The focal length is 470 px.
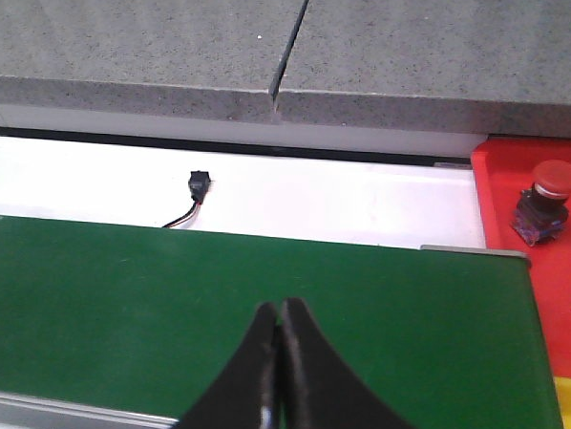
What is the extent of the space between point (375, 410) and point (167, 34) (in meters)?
0.57

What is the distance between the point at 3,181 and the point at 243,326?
1.278 feet

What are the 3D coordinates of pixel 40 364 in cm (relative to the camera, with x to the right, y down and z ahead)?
(-16.4, 10.0, 31.6)

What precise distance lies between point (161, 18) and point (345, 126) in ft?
0.93

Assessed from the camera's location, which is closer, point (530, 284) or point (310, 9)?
point (530, 284)

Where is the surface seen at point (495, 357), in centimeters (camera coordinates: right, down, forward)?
(13.3, 9.1, 30.5)

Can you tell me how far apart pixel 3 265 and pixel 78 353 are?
0.11m

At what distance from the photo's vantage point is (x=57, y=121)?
0.58 m

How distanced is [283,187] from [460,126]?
19.0cm

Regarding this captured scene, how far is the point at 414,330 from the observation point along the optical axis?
1.049 ft

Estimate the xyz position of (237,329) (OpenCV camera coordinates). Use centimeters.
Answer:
(-3.3, 7.9, 32.6)

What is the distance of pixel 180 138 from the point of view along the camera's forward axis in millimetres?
566

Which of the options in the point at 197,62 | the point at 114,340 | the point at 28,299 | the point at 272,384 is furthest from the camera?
the point at 197,62

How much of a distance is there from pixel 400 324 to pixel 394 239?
0.15m

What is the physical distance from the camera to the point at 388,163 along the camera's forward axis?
1.743 ft

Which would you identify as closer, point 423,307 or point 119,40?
point 423,307

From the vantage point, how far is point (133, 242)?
0.38 metres

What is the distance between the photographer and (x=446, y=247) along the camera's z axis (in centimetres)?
36.3

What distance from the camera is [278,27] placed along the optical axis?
558mm

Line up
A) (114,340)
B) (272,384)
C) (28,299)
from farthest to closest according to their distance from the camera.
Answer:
(28,299)
(114,340)
(272,384)

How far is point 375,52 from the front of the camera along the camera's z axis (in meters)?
0.51

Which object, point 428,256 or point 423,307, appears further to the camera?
point 428,256

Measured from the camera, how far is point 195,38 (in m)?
0.55
